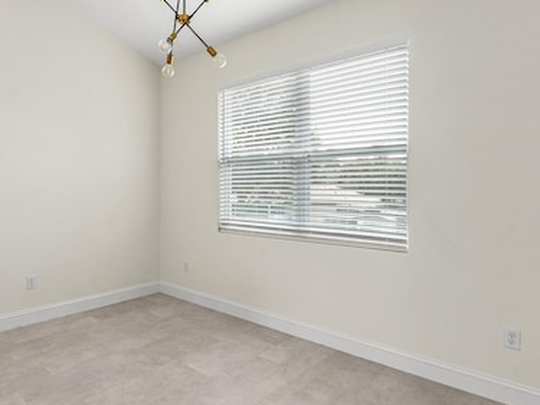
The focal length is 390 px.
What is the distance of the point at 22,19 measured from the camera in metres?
3.13

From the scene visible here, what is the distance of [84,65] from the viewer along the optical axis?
368cm

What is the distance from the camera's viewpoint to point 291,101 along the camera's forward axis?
353 centimetres

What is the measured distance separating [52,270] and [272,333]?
215cm

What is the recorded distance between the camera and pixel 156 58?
430 centimetres

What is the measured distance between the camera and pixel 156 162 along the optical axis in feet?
14.9

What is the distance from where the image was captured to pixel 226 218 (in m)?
4.03

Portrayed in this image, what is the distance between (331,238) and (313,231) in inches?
7.2

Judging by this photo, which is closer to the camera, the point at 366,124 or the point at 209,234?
the point at 366,124

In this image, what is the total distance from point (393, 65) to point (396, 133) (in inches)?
19.2

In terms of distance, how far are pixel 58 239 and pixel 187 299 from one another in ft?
5.08

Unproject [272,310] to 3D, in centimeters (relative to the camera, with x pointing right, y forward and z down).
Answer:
(-1, 364, 97)

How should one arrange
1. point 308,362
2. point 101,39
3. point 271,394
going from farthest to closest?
point 101,39 → point 308,362 → point 271,394

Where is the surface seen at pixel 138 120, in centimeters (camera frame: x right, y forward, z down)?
(-152, 429, -95)

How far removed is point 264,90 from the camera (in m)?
3.71

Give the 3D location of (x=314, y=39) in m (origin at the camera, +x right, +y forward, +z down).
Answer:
(0.34, 3.31, -1.35)

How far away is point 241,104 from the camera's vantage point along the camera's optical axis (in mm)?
3891

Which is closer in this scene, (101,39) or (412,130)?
(412,130)

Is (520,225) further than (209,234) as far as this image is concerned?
No

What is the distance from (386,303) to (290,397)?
1.00m

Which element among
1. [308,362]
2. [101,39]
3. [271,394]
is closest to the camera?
[271,394]

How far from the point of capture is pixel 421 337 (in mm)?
2925

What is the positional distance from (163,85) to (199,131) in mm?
864
